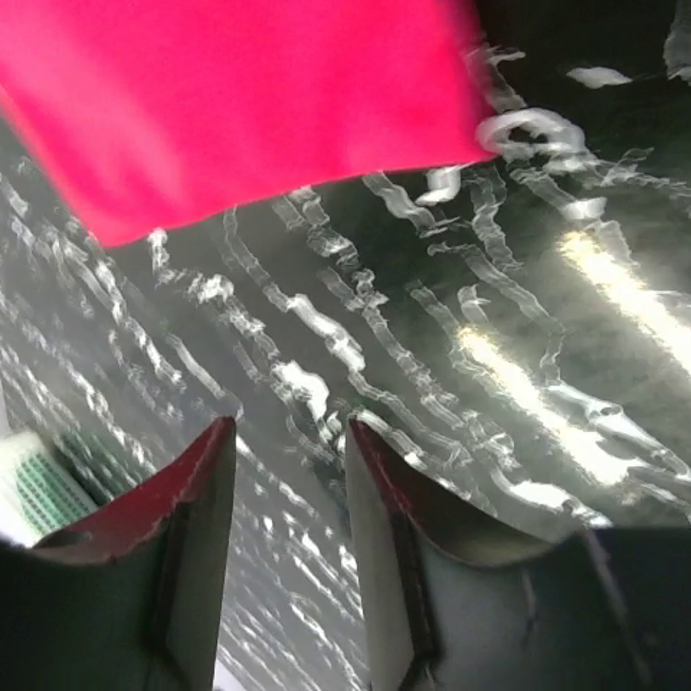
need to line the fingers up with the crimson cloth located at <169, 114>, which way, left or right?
Left, no doubt.

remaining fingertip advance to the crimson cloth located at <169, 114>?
About 0.123 m.

